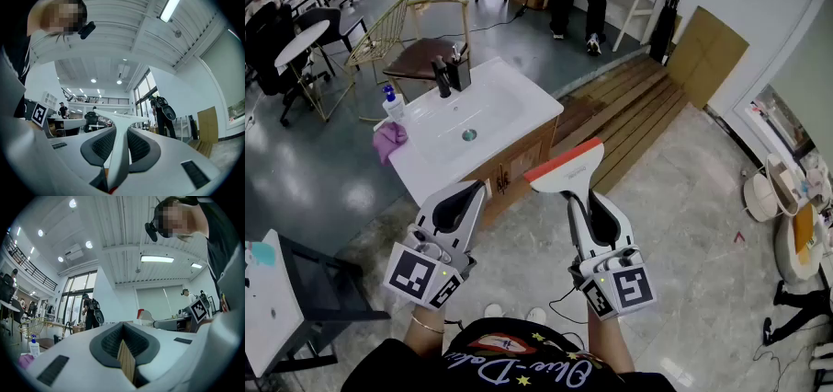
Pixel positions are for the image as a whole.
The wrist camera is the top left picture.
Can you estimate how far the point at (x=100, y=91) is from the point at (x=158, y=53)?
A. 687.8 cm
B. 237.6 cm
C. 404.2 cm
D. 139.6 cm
A

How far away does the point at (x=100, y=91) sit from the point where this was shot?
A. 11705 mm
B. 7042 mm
B

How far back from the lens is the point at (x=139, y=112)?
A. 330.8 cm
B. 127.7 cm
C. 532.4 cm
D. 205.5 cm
C

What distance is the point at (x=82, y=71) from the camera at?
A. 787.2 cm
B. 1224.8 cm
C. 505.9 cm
C

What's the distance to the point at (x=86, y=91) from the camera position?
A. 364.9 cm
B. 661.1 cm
B

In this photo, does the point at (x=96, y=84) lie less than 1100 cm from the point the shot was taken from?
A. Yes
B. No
A

